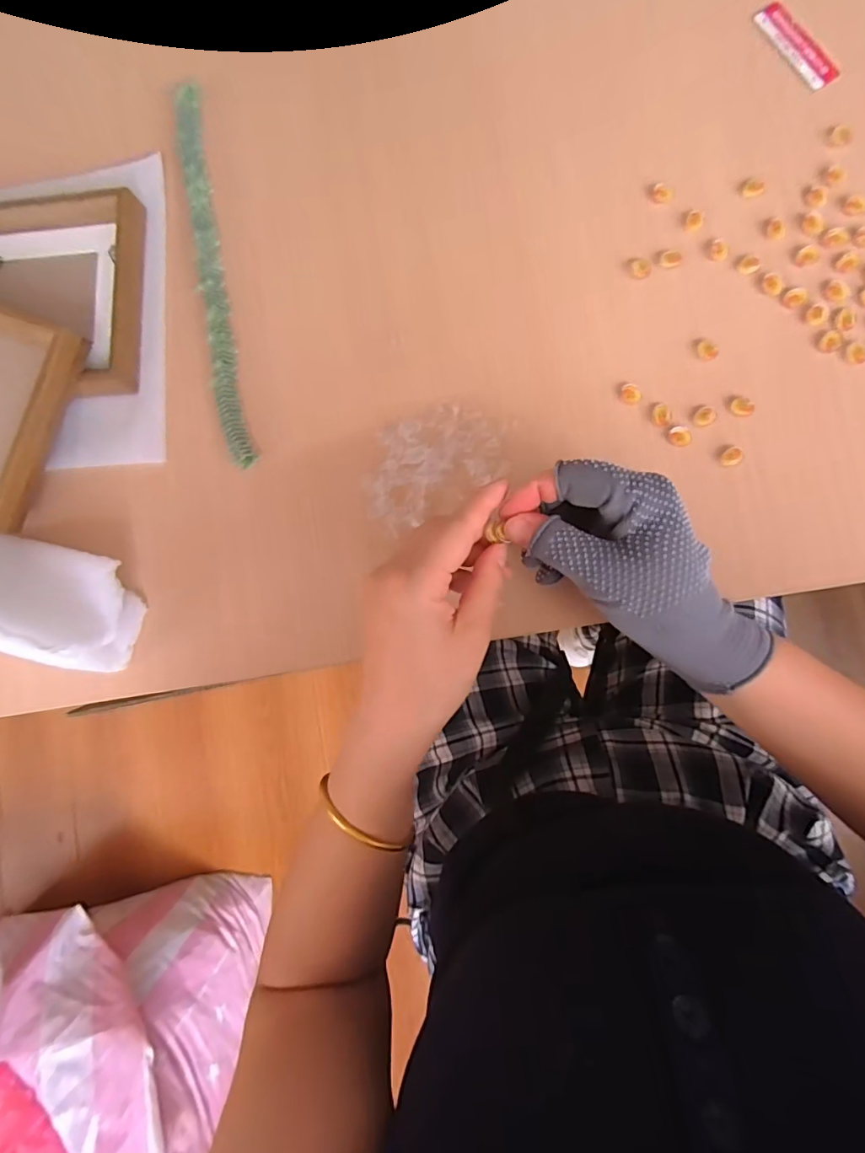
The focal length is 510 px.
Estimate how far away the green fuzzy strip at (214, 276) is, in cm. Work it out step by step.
Edges: (181, 82), (242, 467)
Actual span ≈ 29.1 cm
Apparent span = √((242 − 181)² + (467 − 82)²) = 390 px
Depth = focal length × actual span / apparent span = 510 × 29.1 / 390 = 38.1 cm
